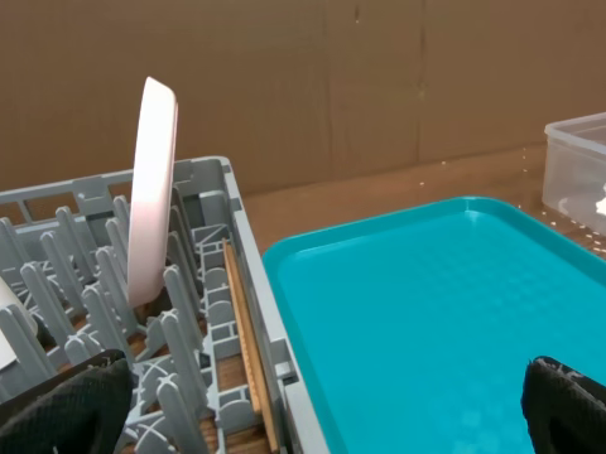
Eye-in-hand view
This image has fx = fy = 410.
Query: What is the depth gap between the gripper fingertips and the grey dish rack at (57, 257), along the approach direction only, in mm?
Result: 236 millimetres.
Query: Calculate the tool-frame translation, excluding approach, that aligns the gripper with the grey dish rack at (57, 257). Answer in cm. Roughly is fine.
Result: 24 centimetres left, then 11 centimetres down.
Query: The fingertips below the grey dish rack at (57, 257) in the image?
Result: Yes.
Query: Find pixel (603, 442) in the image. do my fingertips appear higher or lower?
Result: Higher.
